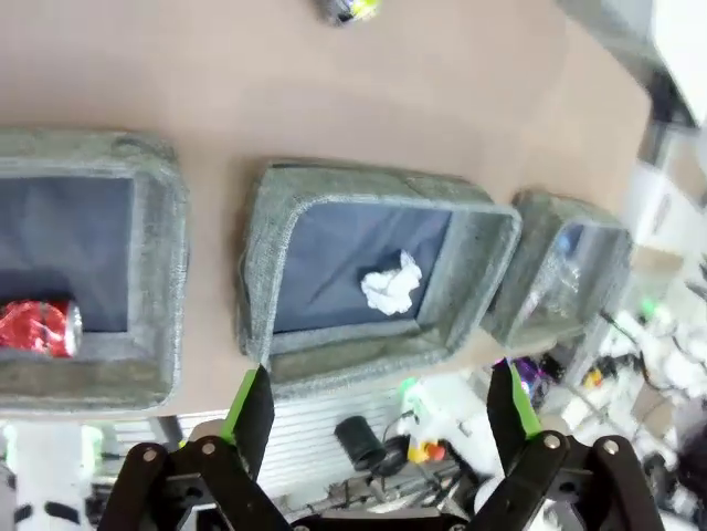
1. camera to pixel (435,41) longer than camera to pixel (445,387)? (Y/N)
N
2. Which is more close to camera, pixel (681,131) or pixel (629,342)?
Pretty sure it's pixel (629,342).
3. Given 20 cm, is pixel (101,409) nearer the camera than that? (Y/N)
N
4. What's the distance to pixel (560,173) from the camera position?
Roughly 55.8 cm.
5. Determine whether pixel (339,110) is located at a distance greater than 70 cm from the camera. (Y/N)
N
